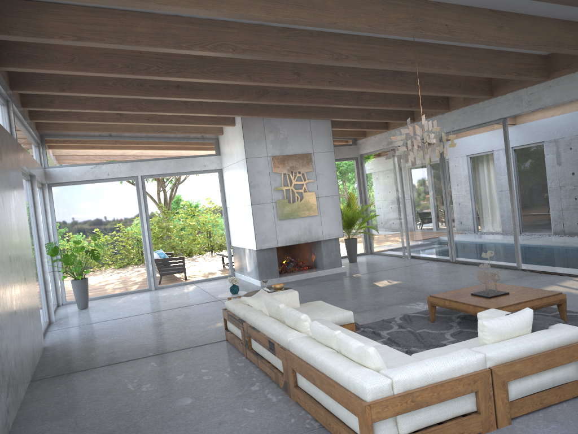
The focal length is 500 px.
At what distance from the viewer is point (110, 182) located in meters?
11.4

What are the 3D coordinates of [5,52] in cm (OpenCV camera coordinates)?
(-351, -203, 619)

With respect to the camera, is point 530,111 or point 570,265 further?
point 570,265

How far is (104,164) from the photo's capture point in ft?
37.2

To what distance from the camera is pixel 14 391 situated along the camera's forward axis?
4.77 metres

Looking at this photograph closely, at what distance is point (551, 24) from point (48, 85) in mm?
6964

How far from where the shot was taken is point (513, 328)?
12.2 feet

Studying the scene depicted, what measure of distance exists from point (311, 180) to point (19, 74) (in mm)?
5801

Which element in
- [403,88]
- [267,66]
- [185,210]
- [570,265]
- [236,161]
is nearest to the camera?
[267,66]

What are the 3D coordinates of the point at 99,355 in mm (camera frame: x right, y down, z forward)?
(-2459, 1794, 6481)

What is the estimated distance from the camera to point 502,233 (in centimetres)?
932

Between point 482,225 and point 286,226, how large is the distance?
12.9 ft

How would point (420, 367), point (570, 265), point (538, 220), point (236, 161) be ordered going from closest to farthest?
point (420, 367), point (570, 265), point (236, 161), point (538, 220)

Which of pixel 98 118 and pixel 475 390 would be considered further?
pixel 98 118

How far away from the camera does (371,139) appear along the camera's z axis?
12.9 meters

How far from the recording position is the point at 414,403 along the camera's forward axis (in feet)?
10.4

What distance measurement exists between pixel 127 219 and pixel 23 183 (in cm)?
336

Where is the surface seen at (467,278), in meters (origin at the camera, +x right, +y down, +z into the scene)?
(3.13, 1.08, 8.81)

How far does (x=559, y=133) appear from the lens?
12.7 metres

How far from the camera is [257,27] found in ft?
20.1

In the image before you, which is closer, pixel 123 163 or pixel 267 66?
pixel 267 66

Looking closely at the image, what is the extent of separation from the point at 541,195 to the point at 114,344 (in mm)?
11541

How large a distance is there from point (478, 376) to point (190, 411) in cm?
242
